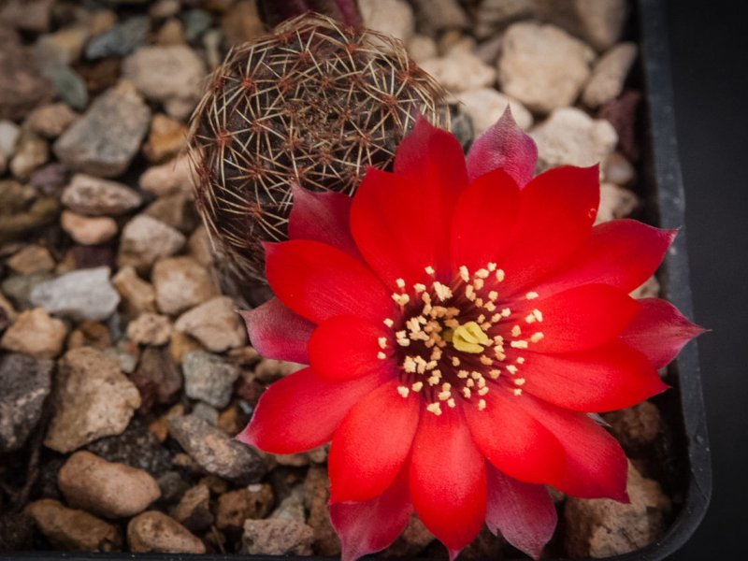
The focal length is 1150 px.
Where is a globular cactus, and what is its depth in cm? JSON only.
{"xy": [298, 126], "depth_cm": 13.9}
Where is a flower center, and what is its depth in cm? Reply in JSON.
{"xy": [459, 338], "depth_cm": 13.9}
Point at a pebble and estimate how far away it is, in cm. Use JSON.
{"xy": [89, 400], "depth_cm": 15.7}
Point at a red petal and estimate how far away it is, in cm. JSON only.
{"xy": [304, 411], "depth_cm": 13.1}
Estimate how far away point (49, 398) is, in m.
0.160
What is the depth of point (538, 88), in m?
0.182
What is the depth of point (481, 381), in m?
0.138
